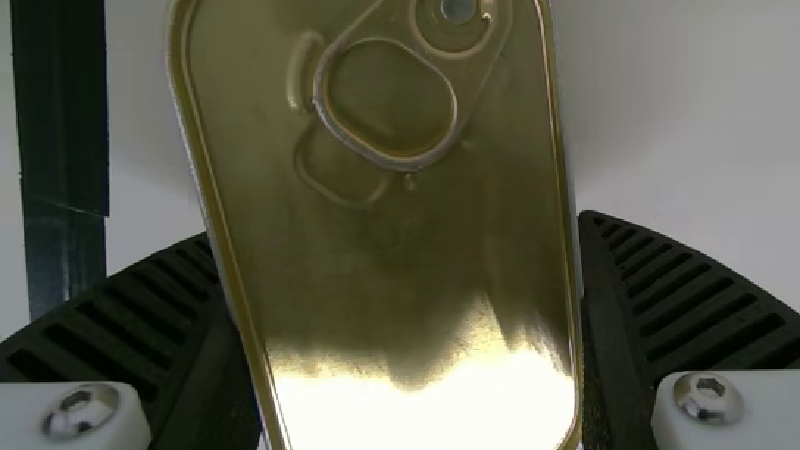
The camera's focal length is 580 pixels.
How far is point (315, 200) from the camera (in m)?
0.084
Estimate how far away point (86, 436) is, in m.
0.061
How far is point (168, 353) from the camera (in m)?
0.078
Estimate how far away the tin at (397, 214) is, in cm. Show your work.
Real size: about 5.3 cm
Opposite edges: (213, 243), (568, 188)
Size in the image = sqrt((568 - 213)^2 + (243 - 188)^2) = 359 px
Depth = focal length * real size / size in the image = 580 * 5.3 / 359 = 8.6 cm
